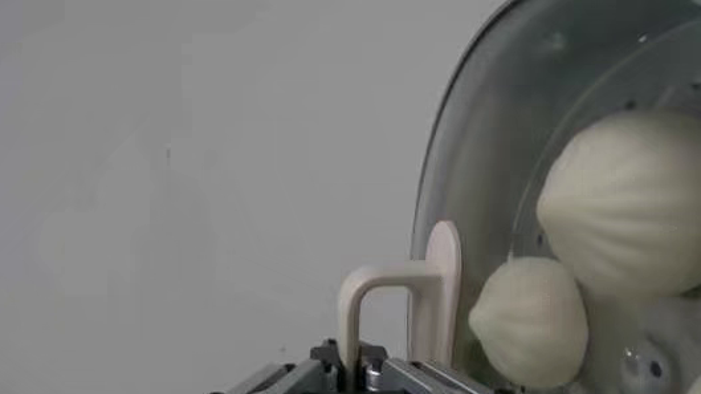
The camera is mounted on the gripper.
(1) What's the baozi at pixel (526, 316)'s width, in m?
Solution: 0.060 m
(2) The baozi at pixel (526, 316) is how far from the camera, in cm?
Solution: 24.0 cm
